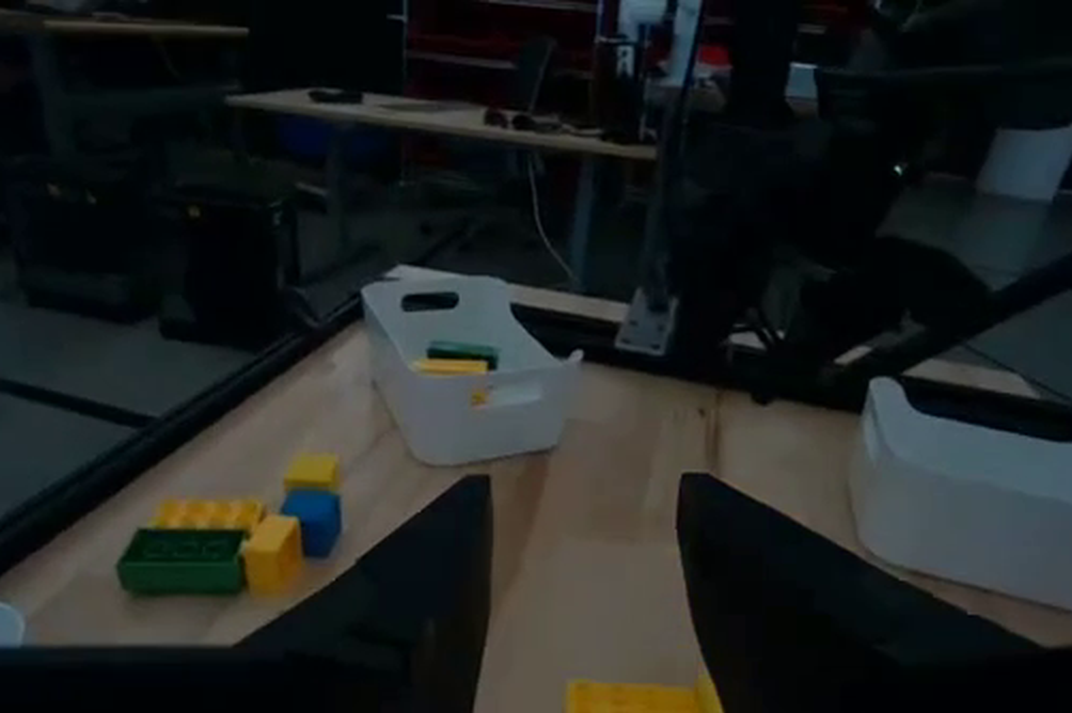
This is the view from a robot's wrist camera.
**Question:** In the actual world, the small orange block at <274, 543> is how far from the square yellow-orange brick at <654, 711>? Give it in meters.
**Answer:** roughly 0.221 meters

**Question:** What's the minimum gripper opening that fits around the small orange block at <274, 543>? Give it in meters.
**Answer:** 0.032 meters, roughly.

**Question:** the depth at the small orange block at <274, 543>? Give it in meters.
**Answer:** 0.387 meters from the camera.

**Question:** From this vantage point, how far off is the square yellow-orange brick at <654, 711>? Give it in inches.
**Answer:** About 12.7 inches.

